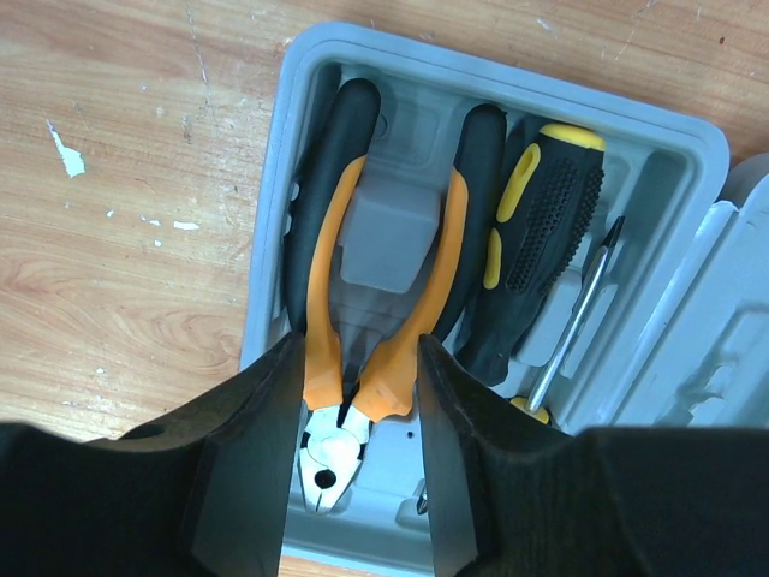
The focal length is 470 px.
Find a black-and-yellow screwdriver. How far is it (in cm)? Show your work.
Position in the image: (546, 209)
Endpoints: (489, 237), (563, 268)
Apparent size = sqrt((563 - 489)^2 + (268 - 237)^2) = 80 px
Actual size: about 2.3 cm
Distance = focal length * actual size / apparent size = 470 * 2.3 / 80 = 13.5 cm
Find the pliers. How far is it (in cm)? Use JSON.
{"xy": [338, 432], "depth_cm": 16.9}
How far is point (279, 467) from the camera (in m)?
0.104
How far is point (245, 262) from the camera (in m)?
0.166
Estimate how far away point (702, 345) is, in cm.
16.5
